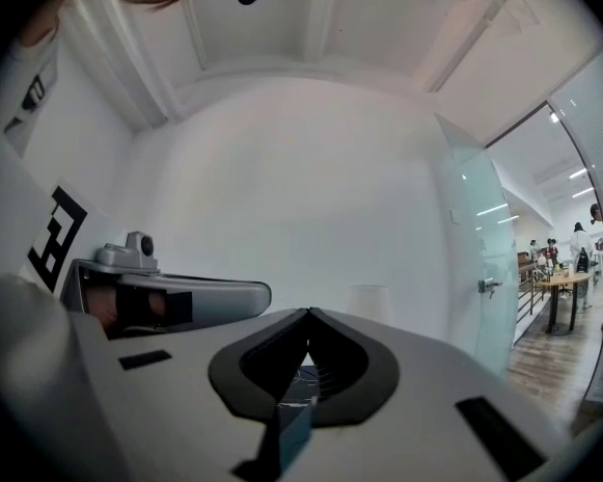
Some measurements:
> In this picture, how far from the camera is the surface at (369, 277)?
65.0 centimetres
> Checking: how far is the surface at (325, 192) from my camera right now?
70.3 centimetres
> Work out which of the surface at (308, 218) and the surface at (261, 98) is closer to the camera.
The surface at (308, 218)
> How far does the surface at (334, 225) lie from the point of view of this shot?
68.0 centimetres
